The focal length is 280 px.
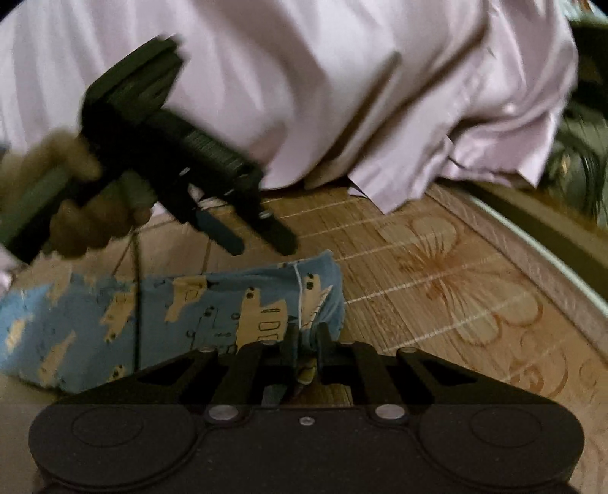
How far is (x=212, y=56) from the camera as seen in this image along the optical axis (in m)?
0.33

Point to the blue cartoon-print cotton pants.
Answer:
[152, 315]

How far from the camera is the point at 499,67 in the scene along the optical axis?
0.28 m

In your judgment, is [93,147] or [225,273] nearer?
[93,147]

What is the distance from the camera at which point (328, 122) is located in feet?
1.02

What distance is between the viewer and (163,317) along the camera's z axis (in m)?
0.25

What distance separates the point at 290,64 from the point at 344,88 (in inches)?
3.74

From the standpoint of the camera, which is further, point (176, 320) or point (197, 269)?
point (197, 269)

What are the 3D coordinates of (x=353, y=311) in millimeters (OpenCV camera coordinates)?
(38, 42, 231)

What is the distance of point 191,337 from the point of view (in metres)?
0.22

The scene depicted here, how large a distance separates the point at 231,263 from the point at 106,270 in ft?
0.76

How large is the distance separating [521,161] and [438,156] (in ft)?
0.40

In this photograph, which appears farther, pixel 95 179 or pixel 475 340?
pixel 475 340

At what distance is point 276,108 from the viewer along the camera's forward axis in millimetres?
354

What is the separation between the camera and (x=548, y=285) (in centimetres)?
20.4

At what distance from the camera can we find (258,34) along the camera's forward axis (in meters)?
0.29

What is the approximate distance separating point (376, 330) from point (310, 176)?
10.98 inches

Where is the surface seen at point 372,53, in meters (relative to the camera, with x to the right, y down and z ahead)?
(0.065, -0.211, 0.230)
